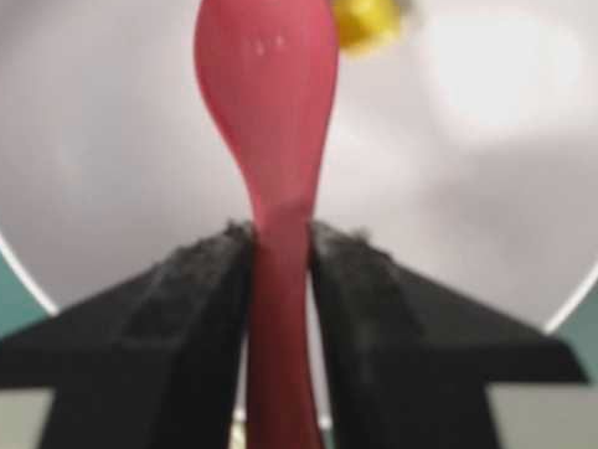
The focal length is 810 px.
Query: What's the camera depth reading for the block near x=365, y=15? [metres] Number only.
Result: 0.204
Query: What's the camera depth reading for the bowl near x=499, y=168? [metres] Number only.
Result: 0.204
Query: What's the camera depth reading for the spot at x=527, y=154? [metres] Number only.
Result: 0.197
Query: What's the camera depth reading for the spot at x=463, y=97? [metres] Number only.
Result: 0.213
Query: What's the camera depth reading for the spot at x=271, y=433? [metres] Number only.
Result: 0.146
Query: What's the camera depth reading for the spot at x=413, y=182? [metres] Number only.
Result: 0.220
Query: Would the spot at x=405, y=169 be more than 0.15 meters from the camera in this shot? True or false?
Result: true
Query: Is the spot at x=268, y=326 nearer the camera than the spot at x=462, y=58, or is it the reverse?
Result: spot at x=268, y=326
